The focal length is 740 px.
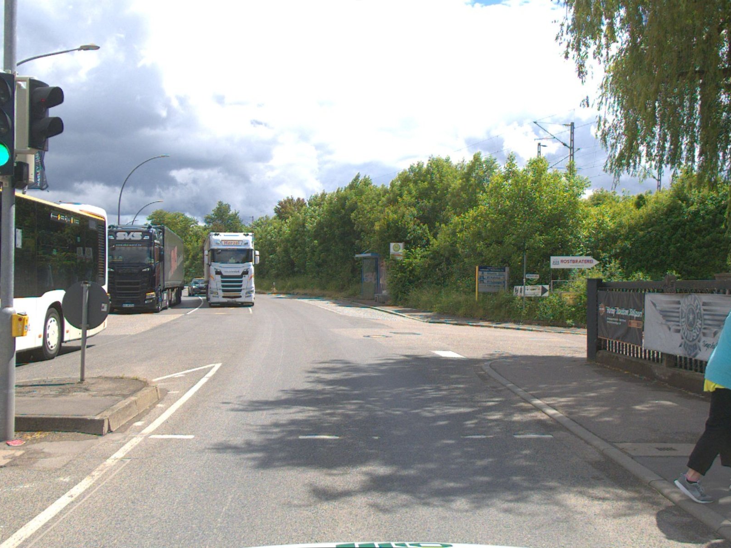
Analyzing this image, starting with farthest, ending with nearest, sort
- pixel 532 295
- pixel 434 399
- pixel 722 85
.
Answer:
pixel 532 295 → pixel 722 85 → pixel 434 399

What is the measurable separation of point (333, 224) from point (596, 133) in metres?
43.5

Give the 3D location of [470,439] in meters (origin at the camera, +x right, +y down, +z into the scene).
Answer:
(0.98, 1.48, 6.95)

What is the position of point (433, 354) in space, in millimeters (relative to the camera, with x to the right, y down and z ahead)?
(1390, 1565, 15181)

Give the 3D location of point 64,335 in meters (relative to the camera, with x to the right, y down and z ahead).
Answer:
(-5.84, 1.14, 14.26)

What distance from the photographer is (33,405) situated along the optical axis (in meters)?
7.60

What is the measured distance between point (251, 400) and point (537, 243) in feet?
76.9

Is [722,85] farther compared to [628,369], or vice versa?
[722,85]

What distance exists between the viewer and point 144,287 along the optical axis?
109 ft

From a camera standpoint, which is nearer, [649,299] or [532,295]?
[649,299]

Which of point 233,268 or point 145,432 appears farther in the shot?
point 233,268

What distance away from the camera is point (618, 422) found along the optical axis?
7595mm

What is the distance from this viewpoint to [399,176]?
53574mm

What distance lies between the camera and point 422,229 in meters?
42.8

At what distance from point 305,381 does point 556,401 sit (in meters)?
3.74

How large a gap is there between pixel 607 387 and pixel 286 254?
68.3 meters

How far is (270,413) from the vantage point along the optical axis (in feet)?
27.5

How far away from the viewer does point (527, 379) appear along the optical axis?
10.9 metres

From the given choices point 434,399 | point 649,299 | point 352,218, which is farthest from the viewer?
point 352,218

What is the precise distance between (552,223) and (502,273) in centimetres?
318

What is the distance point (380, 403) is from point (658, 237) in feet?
87.0

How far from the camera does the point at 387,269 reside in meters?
43.4

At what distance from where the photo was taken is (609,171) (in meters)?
17.5
